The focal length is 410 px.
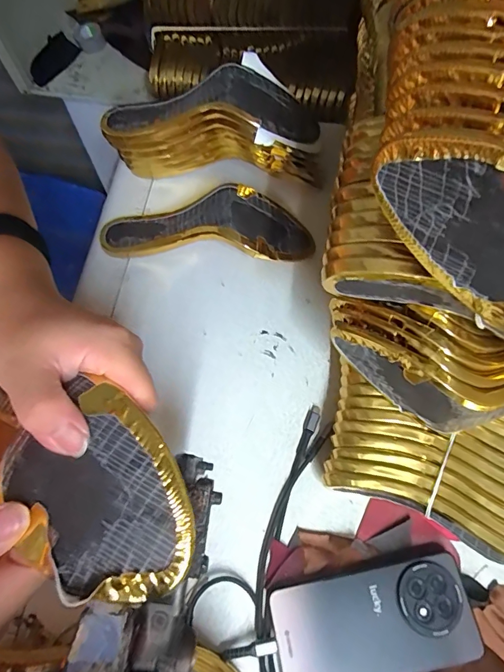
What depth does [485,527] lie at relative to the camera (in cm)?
31.3

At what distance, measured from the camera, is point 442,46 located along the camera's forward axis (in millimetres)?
205

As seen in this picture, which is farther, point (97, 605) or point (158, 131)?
point (158, 131)

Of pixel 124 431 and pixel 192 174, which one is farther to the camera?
pixel 192 174

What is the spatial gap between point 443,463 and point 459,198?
239mm

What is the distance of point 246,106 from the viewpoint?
433 mm

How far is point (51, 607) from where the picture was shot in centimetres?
34.9

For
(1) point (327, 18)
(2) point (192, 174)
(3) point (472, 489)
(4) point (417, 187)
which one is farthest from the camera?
(1) point (327, 18)

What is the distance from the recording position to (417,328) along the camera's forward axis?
29.1 centimetres

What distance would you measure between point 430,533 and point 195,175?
1.570 ft

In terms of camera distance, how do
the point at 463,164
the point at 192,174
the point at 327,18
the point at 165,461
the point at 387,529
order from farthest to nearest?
1. the point at 327,18
2. the point at 192,174
3. the point at 387,529
4. the point at 165,461
5. the point at 463,164

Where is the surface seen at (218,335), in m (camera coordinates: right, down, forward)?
(-0.037, -0.001, 0.445)

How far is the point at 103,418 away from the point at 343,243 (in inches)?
7.49

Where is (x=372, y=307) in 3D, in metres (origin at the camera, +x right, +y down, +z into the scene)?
(0.092, -0.022, 0.311)

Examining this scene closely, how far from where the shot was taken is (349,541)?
369 millimetres

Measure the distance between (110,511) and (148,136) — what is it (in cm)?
41.5

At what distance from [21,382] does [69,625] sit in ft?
0.842

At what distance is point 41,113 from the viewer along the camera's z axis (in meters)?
1.020

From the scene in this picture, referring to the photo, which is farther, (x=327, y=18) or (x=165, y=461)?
(x=327, y=18)

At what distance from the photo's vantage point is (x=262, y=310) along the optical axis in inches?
18.02

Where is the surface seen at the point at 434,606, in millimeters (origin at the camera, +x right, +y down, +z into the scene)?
(150, 221, 335)

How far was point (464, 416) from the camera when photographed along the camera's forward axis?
29.5 centimetres

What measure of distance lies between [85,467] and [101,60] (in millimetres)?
728
